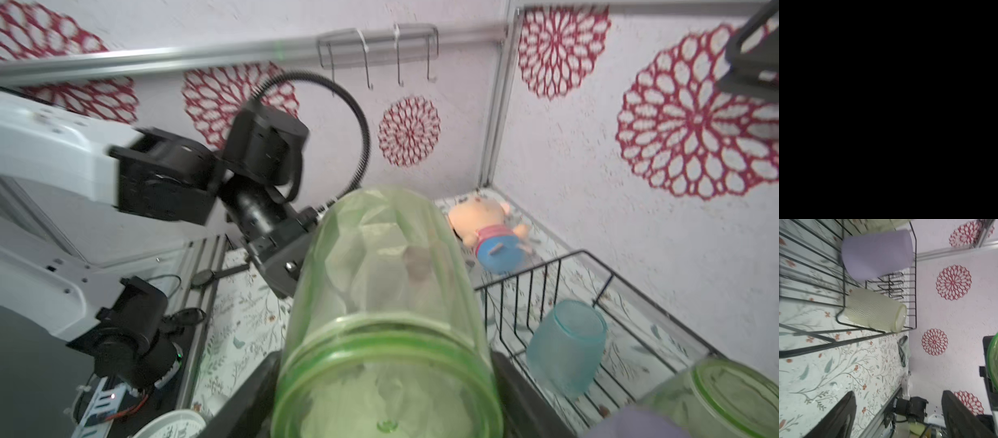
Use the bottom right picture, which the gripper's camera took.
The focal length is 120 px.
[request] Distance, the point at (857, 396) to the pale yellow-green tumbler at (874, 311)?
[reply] 23.6 cm
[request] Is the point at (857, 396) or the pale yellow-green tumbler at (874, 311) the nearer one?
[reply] the pale yellow-green tumbler at (874, 311)
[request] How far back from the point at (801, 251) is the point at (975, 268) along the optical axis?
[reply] 46.8 cm
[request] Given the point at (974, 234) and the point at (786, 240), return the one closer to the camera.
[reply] the point at (786, 240)
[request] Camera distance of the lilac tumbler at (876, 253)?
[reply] 22.9 cm
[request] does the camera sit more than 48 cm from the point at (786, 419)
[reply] no
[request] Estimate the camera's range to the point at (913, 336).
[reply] 86.1 cm
